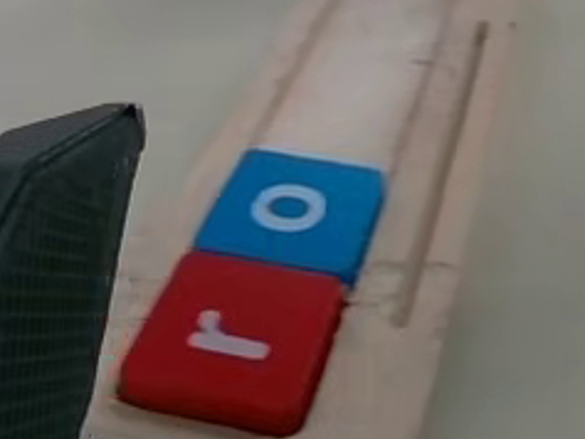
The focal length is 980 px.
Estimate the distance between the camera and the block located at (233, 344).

17.0 centimetres.

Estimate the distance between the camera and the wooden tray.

25.7 centimetres.

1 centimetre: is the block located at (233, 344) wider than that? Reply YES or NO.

YES.

